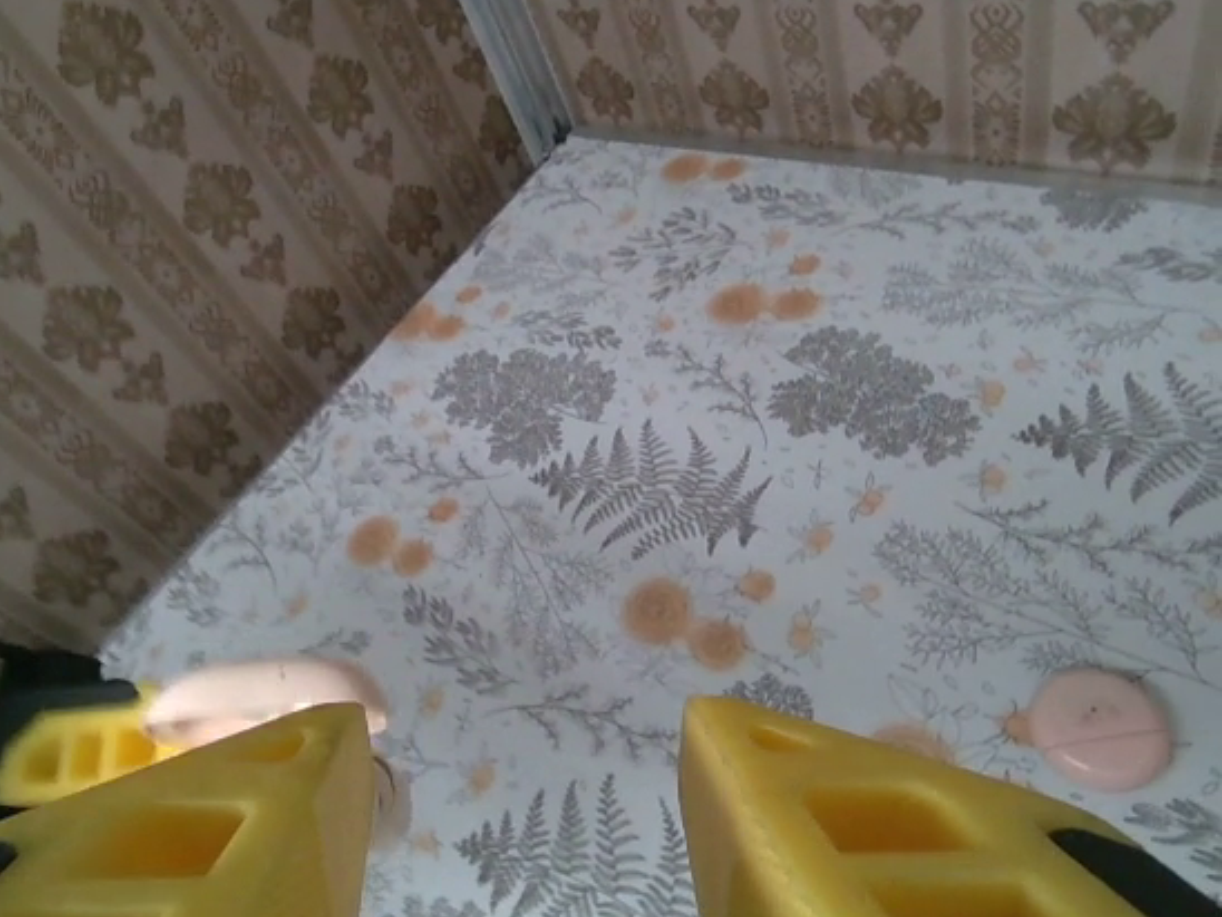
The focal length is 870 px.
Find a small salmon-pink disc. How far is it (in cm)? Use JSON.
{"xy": [1096, 724], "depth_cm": 35.4}
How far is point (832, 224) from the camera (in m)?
0.632
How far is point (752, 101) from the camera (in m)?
0.736
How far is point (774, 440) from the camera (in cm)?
53.3
